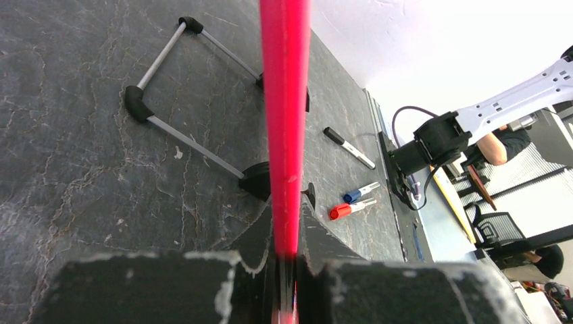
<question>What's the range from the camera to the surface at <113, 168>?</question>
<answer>~16.5 centimeters.</answer>
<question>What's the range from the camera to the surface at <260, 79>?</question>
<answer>~35.0 centimeters.</answer>
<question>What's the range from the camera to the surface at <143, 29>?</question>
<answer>~24.0 centimeters.</answer>
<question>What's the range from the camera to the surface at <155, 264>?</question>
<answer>~3.6 centimeters.</answer>
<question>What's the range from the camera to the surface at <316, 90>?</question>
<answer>~50.1 centimeters.</answer>
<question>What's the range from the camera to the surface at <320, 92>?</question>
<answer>~51.6 centimeters.</answer>
